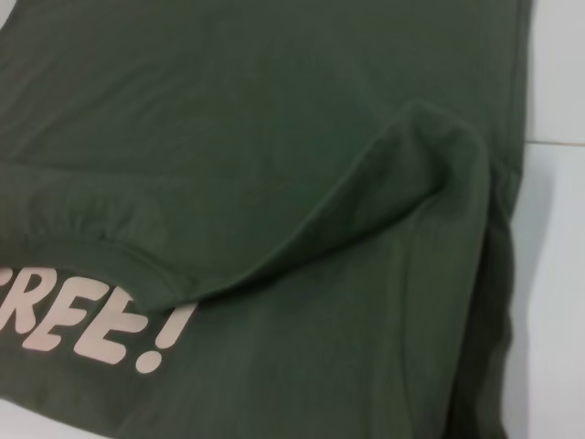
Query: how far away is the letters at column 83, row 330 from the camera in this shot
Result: 32.2 centimetres
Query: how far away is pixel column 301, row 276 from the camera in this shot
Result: 29.7 centimetres
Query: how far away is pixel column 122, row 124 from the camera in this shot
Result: 43.2 centimetres
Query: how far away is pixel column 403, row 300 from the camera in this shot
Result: 26.0 centimetres
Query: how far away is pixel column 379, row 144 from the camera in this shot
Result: 27.9 centimetres
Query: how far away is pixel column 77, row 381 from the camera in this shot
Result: 30.3 centimetres
